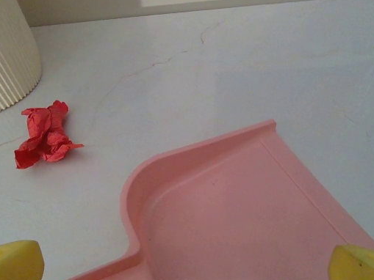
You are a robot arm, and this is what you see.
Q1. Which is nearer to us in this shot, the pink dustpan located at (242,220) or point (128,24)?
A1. The pink dustpan located at (242,220)

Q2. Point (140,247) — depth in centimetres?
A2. 13.8 centimeters

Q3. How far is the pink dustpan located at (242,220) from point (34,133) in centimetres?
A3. 17.0 centimeters

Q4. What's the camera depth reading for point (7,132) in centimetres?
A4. 25.0 centimeters

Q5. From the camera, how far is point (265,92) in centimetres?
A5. 26.0 centimeters

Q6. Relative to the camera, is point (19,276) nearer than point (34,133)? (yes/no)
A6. Yes

